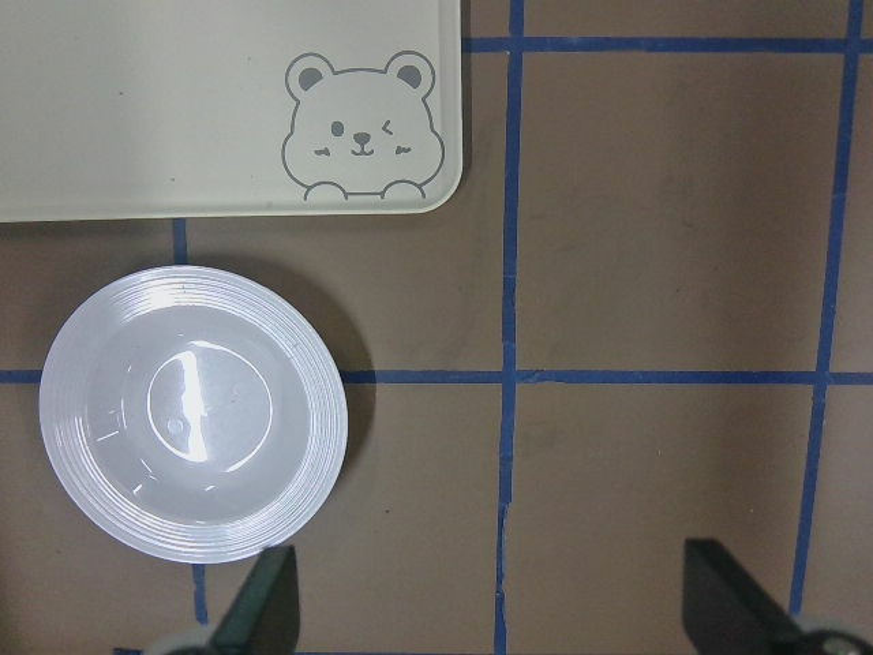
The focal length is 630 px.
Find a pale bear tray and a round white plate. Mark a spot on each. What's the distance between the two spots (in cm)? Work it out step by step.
Pale bear tray: pixel (156, 108), depth: about 44.7 cm
Round white plate: pixel (195, 416), depth: about 48.4 cm
Difference in the image plane: about 22.5 cm
Depth difference = 48.4 - 44.7 = 3.7 cm
Straight-line distance = sqrt(difference in the image plane^2 + depth difference^2) = sqrt(22.5^2 + 3.7^2) = 22.8 cm
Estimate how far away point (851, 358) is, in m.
0.48
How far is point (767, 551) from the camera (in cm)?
50.4
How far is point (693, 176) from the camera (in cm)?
45.5
